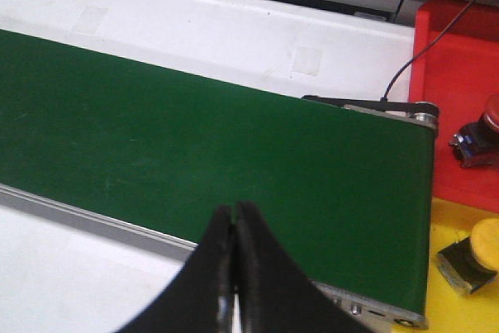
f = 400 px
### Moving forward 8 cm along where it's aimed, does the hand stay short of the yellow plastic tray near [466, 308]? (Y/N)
Y

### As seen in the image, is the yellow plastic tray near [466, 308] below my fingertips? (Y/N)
Y.

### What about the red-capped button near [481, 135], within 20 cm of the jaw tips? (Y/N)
N

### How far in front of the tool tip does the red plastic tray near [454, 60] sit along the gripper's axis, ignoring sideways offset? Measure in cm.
Close to 35.2 cm.

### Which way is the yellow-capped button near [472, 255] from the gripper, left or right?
Looks like right.

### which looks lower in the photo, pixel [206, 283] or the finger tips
In the photo, pixel [206, 283] appears lower than the finger tips.

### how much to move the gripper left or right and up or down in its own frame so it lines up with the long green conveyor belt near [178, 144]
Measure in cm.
It's 4.7 cm to the left and 6.1 cm down in the gripper's frame.

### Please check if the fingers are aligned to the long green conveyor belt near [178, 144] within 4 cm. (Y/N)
N

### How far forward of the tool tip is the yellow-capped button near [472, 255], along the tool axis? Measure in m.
The yellow-capped button near [472, 255]: 0.136 m.

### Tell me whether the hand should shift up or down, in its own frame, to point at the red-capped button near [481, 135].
For pointing at the red-capped button near [481, 135], the required vertical shift in the gripper frame is down.

